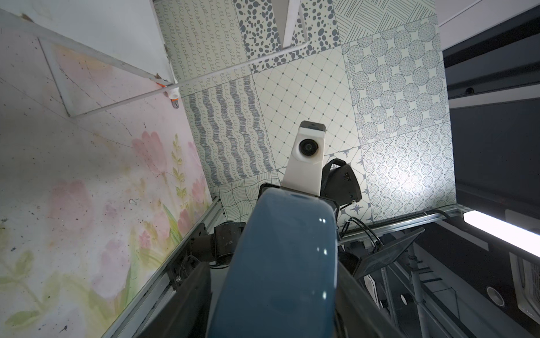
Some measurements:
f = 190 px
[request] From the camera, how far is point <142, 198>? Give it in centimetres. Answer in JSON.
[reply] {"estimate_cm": 38.5}
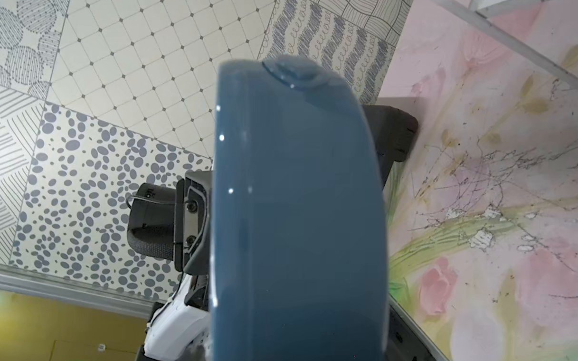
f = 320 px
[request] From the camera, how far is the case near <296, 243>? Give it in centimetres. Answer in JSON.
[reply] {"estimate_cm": 7.3}
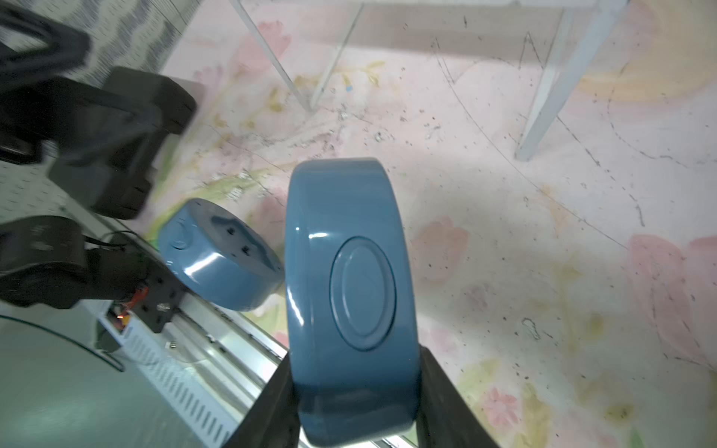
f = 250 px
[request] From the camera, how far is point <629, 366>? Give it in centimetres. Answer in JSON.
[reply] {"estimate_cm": 20.0}
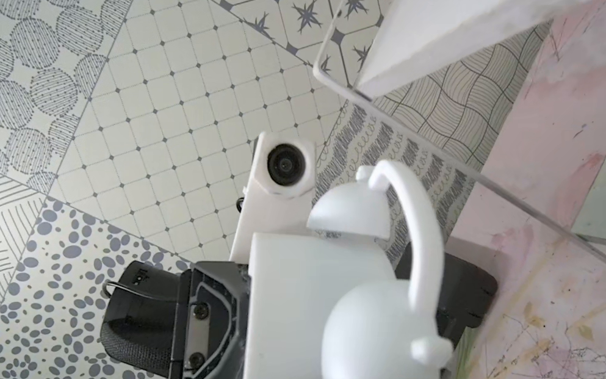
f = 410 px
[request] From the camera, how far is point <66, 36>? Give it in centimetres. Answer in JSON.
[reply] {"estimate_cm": 62.8}
